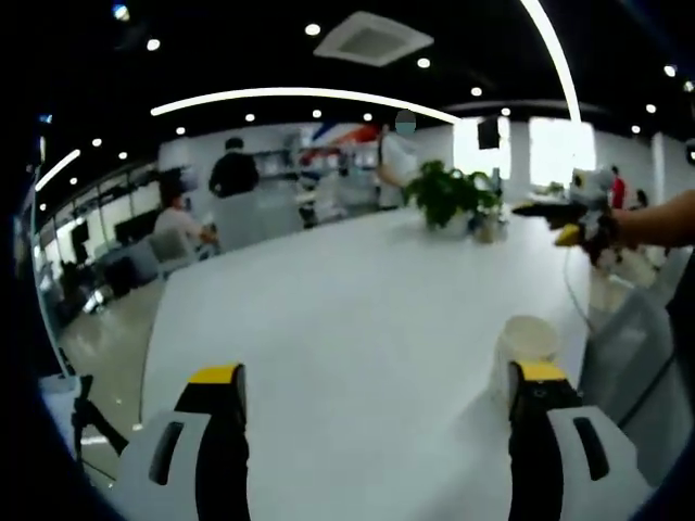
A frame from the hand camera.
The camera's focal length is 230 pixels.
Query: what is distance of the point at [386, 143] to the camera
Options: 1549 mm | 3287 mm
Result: 1549 mm
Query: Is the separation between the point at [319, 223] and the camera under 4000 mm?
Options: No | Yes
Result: Yes
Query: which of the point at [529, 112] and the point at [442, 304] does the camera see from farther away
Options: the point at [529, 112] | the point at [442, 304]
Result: the point at [529, 112]
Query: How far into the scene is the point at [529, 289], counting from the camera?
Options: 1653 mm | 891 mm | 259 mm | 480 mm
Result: 480 mm
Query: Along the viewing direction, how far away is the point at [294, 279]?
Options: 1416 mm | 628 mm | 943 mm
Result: 628 mm
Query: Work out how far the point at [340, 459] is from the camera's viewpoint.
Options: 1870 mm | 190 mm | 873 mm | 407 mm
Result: 190 mm
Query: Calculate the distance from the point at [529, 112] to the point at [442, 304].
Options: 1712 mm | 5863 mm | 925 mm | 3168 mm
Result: 5863 mm
